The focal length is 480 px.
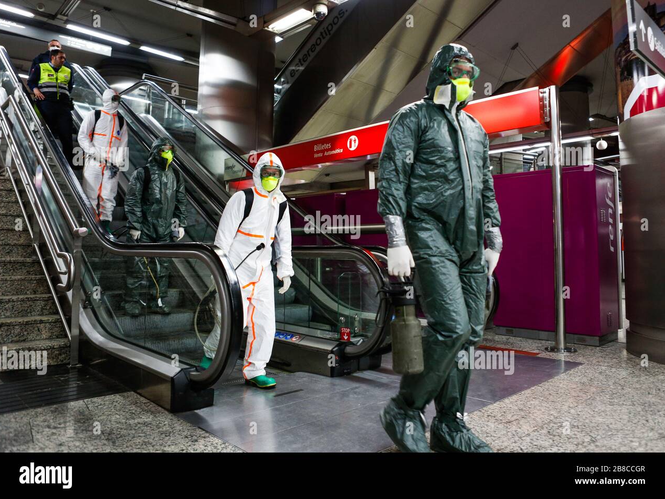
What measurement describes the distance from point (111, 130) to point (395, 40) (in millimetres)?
5374

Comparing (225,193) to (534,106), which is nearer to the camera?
(534,106)

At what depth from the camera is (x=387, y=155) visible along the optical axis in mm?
2340

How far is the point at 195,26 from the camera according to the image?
1426 cm

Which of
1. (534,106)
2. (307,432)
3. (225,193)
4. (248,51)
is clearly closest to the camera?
(307,432)

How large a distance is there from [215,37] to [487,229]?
9.72 metres

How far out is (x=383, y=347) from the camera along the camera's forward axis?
4832 mm

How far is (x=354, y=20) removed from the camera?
31.9ft

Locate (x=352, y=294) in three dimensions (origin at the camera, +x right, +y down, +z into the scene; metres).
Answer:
(0.19, 0.42, 4.48)

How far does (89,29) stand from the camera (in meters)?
12.9

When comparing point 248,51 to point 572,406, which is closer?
point 572,406

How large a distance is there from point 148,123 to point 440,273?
301 inches

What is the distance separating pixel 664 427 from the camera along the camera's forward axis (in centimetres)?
275

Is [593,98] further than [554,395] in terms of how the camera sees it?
Yes

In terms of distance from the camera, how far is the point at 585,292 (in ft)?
17.7

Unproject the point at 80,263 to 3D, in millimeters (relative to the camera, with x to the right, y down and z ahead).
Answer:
(-2308, 127, 4346)

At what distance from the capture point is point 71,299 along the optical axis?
433 cm

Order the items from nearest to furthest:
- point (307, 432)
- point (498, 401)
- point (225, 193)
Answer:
point (307, 432), point (498, 401), point (225, 193)

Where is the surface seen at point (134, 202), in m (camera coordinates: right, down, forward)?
(-2.22, -0.53, 5.32)

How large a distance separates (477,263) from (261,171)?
2.23 metres

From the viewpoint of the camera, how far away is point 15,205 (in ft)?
17.7

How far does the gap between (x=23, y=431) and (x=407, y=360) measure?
2.17 metres

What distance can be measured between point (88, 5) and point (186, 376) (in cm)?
1335
